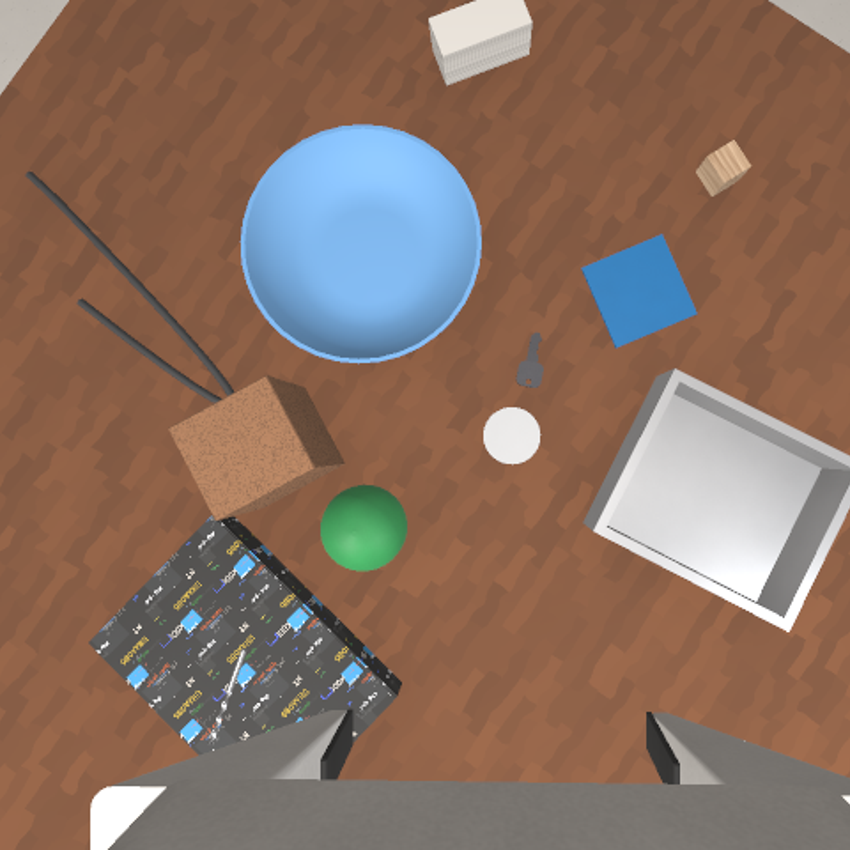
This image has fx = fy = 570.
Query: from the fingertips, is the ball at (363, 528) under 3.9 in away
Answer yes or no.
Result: No
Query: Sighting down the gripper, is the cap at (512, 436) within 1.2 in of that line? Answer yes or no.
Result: No
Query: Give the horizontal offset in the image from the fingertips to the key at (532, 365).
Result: 1.0 in to the right
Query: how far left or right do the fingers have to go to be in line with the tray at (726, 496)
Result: 6.4 in to the right
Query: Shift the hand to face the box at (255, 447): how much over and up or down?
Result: 5.7 in to the left, then 2.3 in up
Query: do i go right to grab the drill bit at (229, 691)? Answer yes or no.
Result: No
